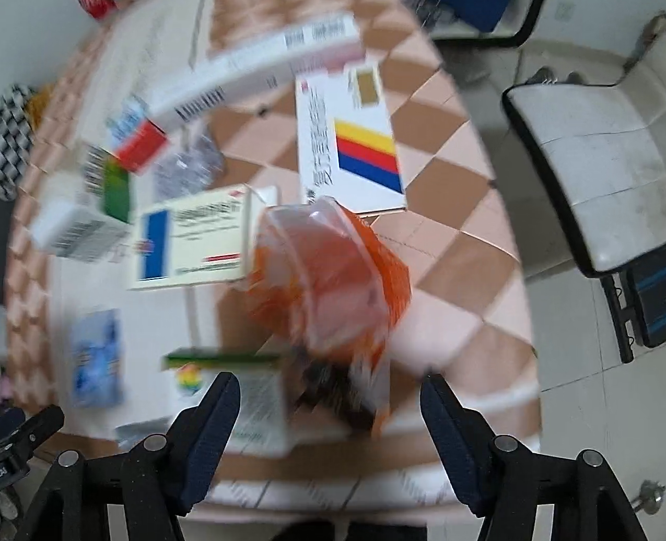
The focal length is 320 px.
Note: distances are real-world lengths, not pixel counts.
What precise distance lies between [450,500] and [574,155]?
650mm

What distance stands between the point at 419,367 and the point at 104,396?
11.41 inches

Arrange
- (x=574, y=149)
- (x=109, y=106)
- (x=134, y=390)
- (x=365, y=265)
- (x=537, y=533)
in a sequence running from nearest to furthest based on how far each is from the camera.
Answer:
(x=365, y=265)
(x=134, y=390)
(x=109, y=106)
(x=574, y=149)
(x=537, y=533)

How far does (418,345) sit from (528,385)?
8.5cm

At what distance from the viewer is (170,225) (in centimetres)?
24.5

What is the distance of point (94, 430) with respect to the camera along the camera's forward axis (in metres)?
0.243

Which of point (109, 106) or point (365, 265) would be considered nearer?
point (365, 265)

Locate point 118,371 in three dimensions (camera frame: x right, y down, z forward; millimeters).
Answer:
(-204, 92, 246)

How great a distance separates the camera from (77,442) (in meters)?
0.247

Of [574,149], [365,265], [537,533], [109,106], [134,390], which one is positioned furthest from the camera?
[537,533]

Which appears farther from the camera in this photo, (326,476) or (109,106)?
(109,106)

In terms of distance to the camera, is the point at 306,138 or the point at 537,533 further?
the point at 537,533

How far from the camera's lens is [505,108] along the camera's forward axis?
22.18 inches

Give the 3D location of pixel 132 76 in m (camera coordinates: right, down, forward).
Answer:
(-0.287, -0.289, 0.339)

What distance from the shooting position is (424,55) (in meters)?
0.242

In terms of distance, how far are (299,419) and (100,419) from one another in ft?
0.742

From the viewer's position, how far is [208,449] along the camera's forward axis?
0.078 metres

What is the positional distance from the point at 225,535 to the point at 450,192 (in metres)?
1.281

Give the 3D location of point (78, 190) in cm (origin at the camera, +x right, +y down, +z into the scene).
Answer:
(-21.5, -7.3, 20.6)

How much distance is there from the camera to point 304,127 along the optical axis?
24.3 cm

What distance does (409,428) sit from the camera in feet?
0.626

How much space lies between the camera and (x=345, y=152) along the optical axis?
0.232 meters

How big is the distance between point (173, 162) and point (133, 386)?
0.701ft
